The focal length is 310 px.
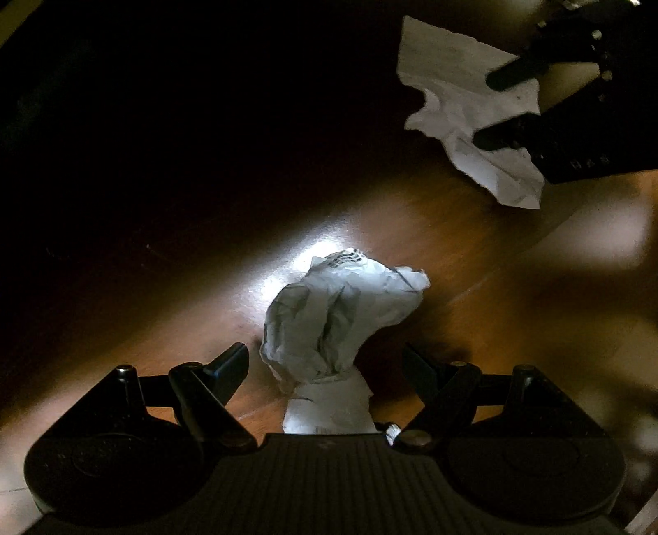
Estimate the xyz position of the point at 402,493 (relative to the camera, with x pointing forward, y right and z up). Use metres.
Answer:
(0.044, 0.014, -0.039)

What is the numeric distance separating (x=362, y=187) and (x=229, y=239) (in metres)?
0.086

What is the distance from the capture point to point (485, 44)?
18.2 cm

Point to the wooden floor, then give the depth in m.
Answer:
[472, 313], 0.185 m

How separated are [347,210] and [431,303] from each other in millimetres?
77

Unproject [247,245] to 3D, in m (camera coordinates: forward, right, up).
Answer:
(0.179, -0.047, 0.017)

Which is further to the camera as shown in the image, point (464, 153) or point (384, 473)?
point (464, 153)

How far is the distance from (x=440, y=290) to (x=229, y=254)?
0.432ft

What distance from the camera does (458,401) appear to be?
2.85 inches

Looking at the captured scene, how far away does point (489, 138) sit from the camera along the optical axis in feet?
0.535

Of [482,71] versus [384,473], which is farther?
[482,71]

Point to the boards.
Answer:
[596,234]

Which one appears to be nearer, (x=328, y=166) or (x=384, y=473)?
(x=384, y=473)

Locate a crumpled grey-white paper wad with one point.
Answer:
(341, 316)

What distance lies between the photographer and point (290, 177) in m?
0.180

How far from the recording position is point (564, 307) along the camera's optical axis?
0.189 metres

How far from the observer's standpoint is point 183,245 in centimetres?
17.9

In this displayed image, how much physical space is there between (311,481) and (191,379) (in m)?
0.055

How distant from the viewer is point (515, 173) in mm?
175

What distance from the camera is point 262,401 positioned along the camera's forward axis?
17.9cm
